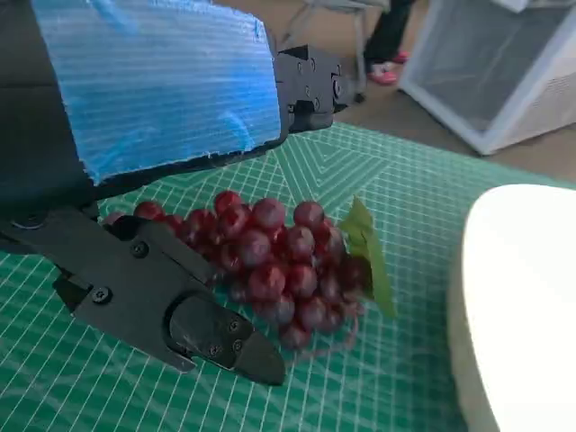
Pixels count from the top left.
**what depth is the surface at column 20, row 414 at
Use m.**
0.158

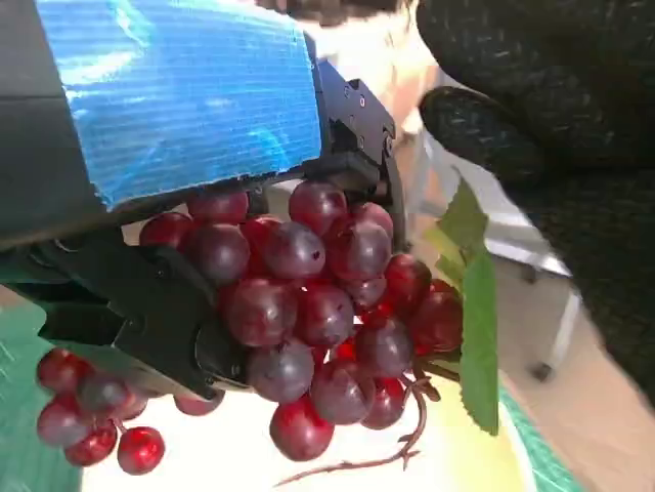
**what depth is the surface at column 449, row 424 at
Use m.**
0.287

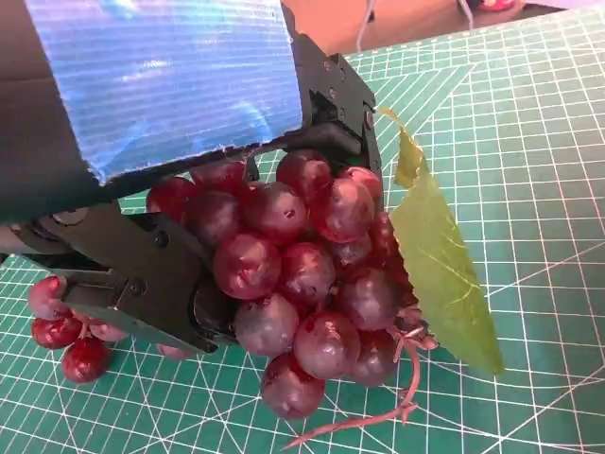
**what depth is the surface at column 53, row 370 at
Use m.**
0.160

